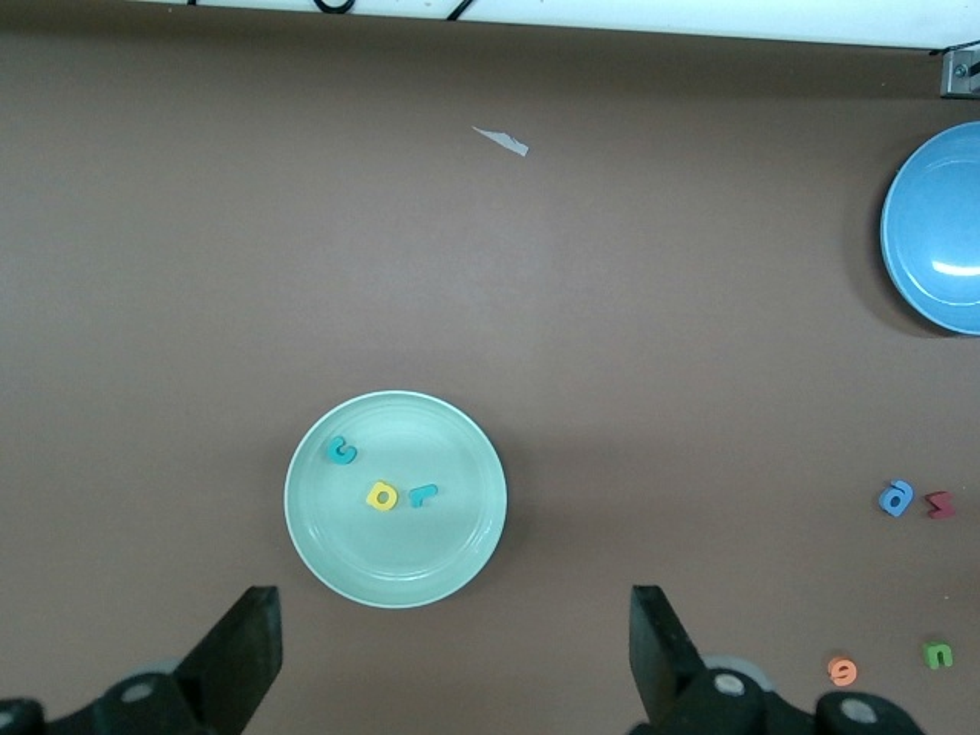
What distance is the green plate from the camera at?
Answer: approx. 554 mm
To pick up the green plate, how wide is it across?
Answer: approx. 198 mm
